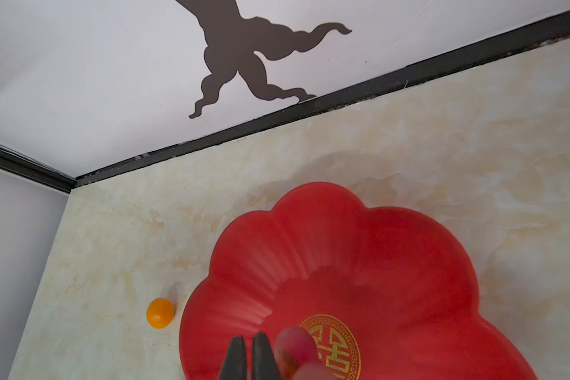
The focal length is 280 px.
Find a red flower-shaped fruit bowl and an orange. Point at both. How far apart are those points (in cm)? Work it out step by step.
Red flower-shaped fruit bowl: at (365, 275), depth ≈ 24.3 cm
Orange: at (160, 312), depth ≈ 33.9 cm
Offset across the image ≈ 21.7 cm
Depth offset = 33.9 − 24.3 = 9.6 cm
Straight-line distance = √(offset across the image² + depth offset²) = √(21.7² + 9.6²) = 23.7 cm
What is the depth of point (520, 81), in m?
0.23
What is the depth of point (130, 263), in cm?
44.8
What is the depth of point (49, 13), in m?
0.33
